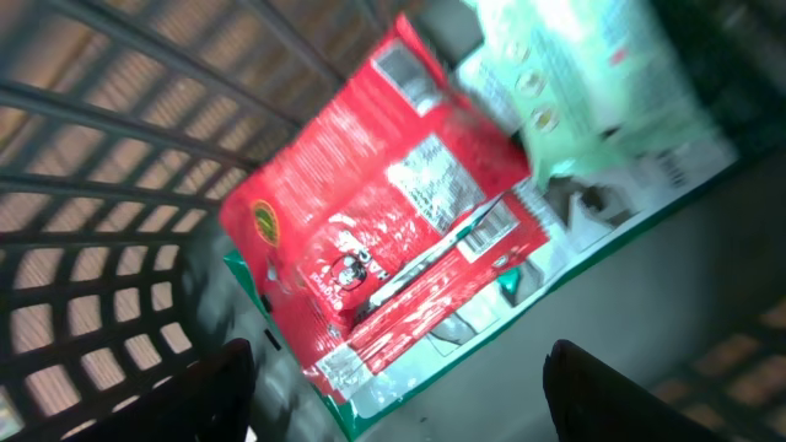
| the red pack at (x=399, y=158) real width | 158mm |
